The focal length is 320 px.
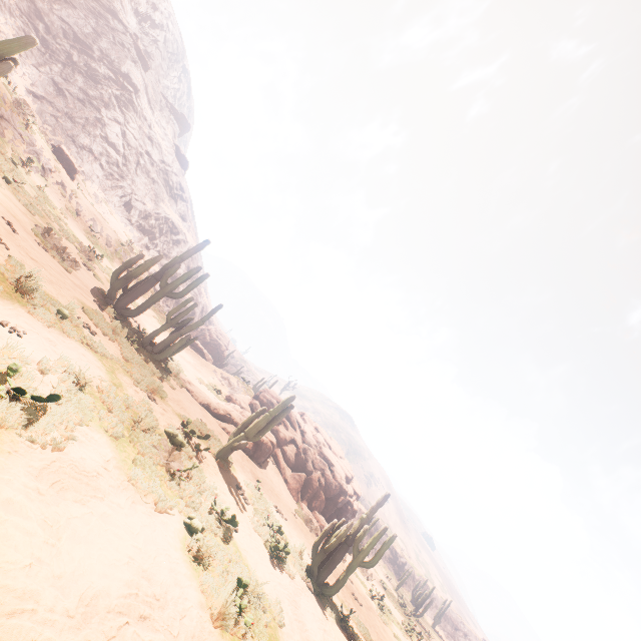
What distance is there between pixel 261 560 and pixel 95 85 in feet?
169

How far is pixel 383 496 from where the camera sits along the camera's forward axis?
39.7 feet

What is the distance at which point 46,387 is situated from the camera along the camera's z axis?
18.1ft

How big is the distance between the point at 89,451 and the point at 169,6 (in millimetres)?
91939

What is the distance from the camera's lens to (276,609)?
22.6 ft

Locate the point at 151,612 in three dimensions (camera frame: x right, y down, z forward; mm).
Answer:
(-2034, 3519, 3863)

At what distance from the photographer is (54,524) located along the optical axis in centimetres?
358

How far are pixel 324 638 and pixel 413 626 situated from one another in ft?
85.8

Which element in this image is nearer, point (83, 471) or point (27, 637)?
point (27, 637)

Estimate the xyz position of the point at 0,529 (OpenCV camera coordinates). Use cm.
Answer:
(-302, 197, 302)

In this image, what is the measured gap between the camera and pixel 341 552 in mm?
11211

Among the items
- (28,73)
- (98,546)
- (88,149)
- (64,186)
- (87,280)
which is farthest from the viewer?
(88,149)

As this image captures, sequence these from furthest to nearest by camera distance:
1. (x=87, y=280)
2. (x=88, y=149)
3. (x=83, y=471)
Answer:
(x=88, y=149) → (x=87, y=280) → (x=83, y=471)

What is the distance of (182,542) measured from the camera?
5.59 metres

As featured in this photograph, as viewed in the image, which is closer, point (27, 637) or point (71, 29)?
point (27, 637)

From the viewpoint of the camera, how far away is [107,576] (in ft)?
12.2

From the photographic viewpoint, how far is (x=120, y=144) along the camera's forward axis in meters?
39.8

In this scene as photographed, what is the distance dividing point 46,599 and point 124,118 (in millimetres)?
52739

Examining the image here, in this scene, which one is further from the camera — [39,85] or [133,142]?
[133,142]

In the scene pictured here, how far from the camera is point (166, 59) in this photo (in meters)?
64.4

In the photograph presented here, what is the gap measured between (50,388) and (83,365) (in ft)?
5.79

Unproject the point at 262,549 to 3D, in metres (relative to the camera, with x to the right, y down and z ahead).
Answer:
(-1.60, 6.37, 8.92)

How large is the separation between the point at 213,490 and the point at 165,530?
3.33 meters
